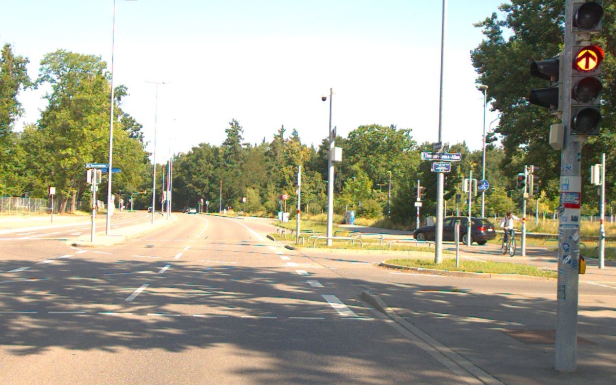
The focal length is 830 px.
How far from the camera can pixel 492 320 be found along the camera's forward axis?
11767 mm

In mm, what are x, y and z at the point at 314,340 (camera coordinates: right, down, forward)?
(68, 1652, 9692)

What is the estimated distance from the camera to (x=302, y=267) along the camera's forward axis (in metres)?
21.8

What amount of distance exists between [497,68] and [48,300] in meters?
44.1

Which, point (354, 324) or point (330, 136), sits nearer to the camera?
point (354, 324)

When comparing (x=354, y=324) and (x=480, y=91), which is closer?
(x=354, y=324)

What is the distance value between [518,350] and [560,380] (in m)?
1.63

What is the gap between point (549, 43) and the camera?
2136 inches

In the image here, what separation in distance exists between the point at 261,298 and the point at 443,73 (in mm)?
11733

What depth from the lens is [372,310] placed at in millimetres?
12907

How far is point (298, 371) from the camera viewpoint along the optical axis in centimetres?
779

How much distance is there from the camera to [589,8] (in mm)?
7812

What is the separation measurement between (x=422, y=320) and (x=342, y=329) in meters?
1.37

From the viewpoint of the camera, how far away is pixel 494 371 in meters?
8.00

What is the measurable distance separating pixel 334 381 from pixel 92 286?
9354mm

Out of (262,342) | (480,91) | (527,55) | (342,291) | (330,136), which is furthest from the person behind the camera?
(480,91)

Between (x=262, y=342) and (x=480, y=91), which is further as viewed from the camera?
(x=480, y=91)

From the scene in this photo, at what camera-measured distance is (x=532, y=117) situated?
168 ft

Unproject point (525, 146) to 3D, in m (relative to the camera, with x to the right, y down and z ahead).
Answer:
(13.43, -2.72, 52.20)

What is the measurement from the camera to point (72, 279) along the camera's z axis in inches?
682

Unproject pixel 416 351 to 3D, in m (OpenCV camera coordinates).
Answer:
(1.17, 1.65, 9.01)

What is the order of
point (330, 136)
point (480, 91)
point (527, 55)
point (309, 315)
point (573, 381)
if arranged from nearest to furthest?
point (573, 381) < point (309, 315) < point (330, 136) < point (527, 55) < point (480, 91)

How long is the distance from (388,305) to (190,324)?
3639 mm
